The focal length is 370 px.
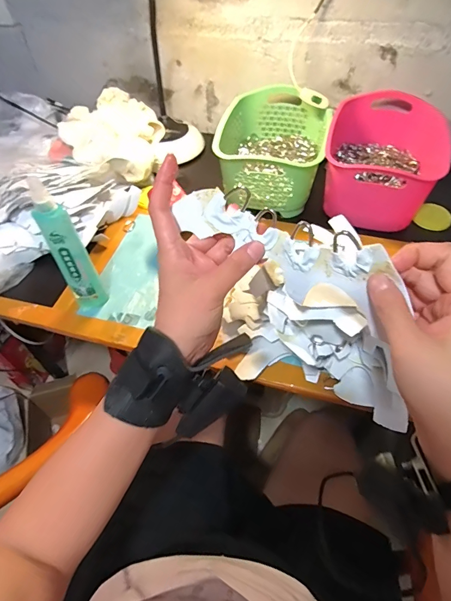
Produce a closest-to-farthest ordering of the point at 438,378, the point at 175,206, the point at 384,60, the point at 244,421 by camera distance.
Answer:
the point at 438,378
the point at 175,206
the point at 384,60
the point at 244,421

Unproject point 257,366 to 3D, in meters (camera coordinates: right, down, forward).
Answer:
(0.043, 0.090, 0.505)

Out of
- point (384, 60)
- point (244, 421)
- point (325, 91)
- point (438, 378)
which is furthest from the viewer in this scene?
point (244, 421)

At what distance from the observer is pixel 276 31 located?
695mm

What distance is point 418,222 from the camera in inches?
27.41

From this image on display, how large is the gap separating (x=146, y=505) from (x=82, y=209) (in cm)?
48.3

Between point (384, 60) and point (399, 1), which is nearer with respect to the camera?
point (399, 1)

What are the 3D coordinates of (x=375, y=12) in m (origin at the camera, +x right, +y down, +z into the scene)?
(0.253, -0.488, 0.632)

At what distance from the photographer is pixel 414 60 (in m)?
0.672

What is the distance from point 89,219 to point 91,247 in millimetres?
53

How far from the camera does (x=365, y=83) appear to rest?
721 millimetres

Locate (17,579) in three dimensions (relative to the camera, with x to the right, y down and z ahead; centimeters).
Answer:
(-15.1, 20.2, 27.0)

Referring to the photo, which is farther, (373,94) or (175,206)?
(373,94)

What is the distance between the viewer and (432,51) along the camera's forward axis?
652 mm

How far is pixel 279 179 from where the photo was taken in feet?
2.104

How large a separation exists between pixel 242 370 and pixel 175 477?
0.186m

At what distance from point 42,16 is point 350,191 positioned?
29.78 inches

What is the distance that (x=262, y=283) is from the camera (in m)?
0.438

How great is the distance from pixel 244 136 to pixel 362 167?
0.313m

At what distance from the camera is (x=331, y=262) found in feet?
0.900

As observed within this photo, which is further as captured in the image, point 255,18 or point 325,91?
point 325,91

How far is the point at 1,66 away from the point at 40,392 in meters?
0.891

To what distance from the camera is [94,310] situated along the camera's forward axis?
23.23 inches
